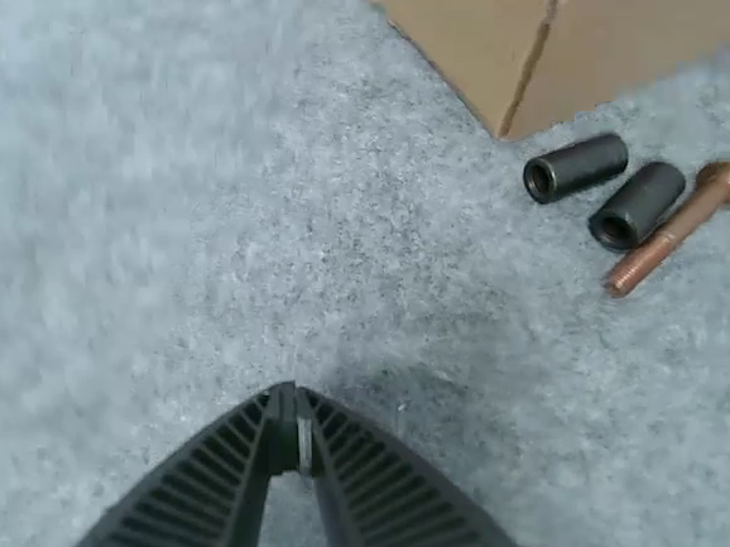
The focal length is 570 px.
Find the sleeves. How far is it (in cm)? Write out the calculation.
Pixel: (575, 168)
Endpoints: (568, 146), (584, 190)
Span in the image = √((584 − 568)² + (190 − 146)²) = 47 px
Physical span ≈ 1.7 cm
Distance = focal length × physical span ÷ span in the image = 570 × 1.7 ÷ 47 = 20.6 cm
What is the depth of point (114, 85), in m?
0.241
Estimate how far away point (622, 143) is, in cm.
21.4
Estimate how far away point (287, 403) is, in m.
0.126
